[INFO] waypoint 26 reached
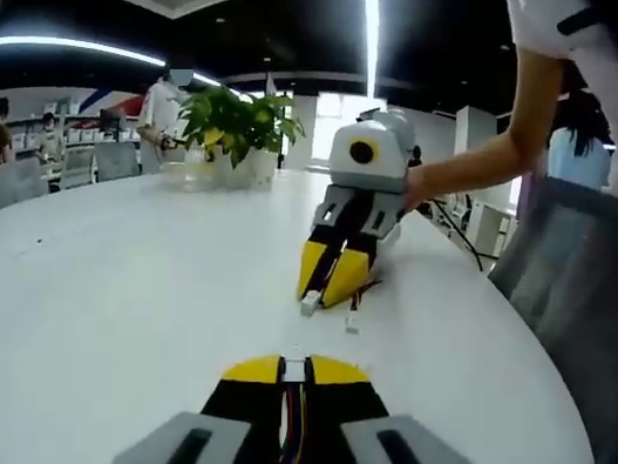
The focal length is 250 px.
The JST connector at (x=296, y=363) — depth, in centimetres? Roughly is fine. 11
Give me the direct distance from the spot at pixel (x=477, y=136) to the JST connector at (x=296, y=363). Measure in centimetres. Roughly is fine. 543
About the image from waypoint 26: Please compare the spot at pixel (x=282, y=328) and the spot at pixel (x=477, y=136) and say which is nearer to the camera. spot at pixel (x=282, y=328)
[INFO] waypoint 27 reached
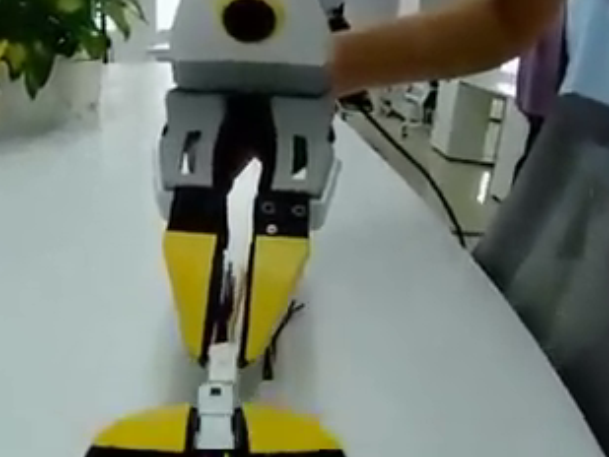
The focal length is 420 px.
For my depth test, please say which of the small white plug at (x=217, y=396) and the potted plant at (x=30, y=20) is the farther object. potted plant
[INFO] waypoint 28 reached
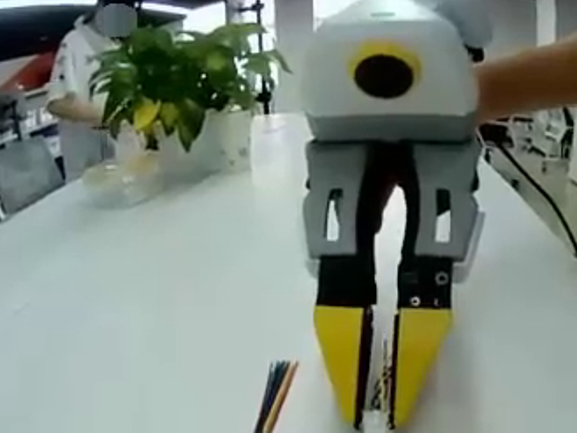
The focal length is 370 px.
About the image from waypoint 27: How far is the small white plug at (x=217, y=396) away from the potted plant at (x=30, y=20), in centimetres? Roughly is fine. 61
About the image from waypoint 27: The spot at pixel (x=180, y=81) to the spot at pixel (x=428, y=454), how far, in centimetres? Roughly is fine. 21
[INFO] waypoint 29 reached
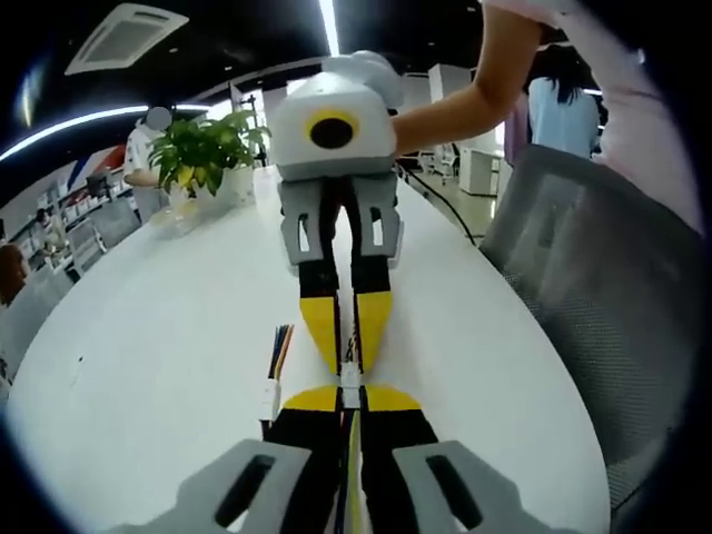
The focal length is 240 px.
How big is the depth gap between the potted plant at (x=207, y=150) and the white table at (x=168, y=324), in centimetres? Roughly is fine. 24
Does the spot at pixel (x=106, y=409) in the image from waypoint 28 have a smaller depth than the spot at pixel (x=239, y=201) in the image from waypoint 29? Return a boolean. True
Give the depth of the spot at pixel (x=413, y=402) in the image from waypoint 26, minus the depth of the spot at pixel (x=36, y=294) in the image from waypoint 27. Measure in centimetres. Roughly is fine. -13
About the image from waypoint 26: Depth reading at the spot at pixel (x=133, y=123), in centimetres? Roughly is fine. 383
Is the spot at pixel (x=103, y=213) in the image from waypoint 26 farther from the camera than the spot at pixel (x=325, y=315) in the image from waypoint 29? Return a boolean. True
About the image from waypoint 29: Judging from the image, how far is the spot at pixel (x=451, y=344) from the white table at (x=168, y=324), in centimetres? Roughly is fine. 30
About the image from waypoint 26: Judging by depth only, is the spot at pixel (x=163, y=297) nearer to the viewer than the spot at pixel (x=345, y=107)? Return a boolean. True
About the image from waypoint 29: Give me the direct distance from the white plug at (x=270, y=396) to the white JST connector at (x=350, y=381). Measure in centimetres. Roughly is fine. 7
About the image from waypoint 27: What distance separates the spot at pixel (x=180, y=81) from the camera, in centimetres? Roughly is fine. 18
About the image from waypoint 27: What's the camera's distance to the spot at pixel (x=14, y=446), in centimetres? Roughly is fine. 13
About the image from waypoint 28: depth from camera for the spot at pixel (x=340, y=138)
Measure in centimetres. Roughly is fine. 18
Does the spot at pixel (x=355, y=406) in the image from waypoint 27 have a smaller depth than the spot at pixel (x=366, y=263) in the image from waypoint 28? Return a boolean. False
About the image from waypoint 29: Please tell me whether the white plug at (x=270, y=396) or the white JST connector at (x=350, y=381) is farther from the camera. white plug
